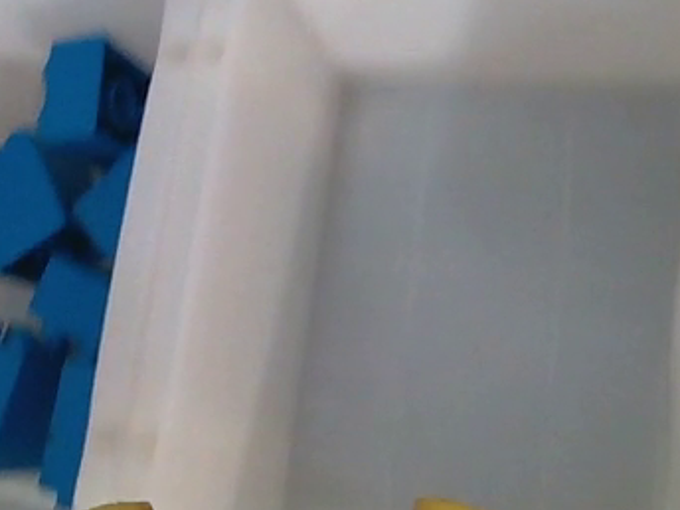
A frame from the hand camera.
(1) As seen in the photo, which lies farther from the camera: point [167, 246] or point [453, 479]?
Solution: point [453, 479]
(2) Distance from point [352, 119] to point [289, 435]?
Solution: 4 in
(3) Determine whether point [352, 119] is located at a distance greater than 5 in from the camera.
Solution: yes
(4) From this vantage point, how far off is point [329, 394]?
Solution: 9 in
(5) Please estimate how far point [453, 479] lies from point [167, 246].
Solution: 4 in
